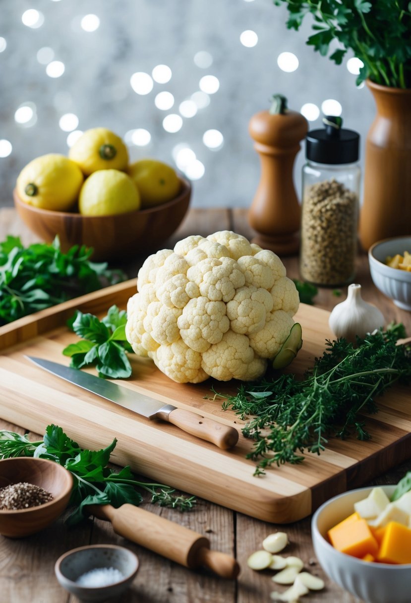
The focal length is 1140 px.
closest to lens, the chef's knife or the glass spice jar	chef's knife
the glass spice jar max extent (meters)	0.2
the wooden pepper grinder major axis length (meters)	0.2
